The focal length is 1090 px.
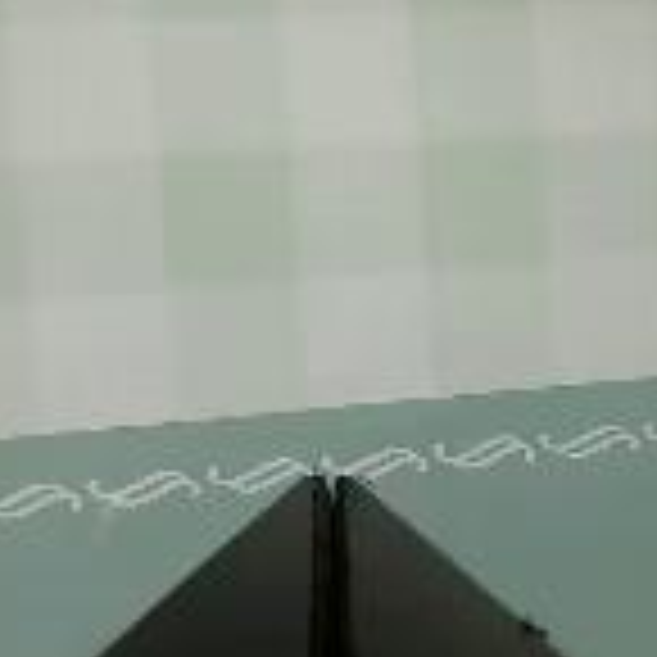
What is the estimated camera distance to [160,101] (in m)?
0.320

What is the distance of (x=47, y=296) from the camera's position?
316mm

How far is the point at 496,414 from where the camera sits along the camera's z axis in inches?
13.36

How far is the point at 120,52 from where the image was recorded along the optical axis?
1.042ft

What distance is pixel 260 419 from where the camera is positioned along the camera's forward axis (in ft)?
1.073

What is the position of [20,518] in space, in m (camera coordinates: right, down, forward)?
(-0.089, 0.055, 0.315)

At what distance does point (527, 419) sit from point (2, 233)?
0.168m

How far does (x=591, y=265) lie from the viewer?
34.3cm

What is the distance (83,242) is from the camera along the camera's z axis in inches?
12.49

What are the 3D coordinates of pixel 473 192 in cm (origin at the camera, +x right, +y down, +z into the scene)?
(4.5, -4.2, 33.6)

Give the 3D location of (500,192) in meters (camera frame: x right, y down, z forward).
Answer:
(0.053, -0.042, 0.338)

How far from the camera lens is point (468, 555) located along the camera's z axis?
1.110 feet

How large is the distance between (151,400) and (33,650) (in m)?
0.080

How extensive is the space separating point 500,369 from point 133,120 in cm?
13.4

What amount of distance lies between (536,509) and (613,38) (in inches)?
5.92

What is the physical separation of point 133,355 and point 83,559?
0.062m

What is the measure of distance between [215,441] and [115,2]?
0.131m

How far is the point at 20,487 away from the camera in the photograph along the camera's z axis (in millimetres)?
315
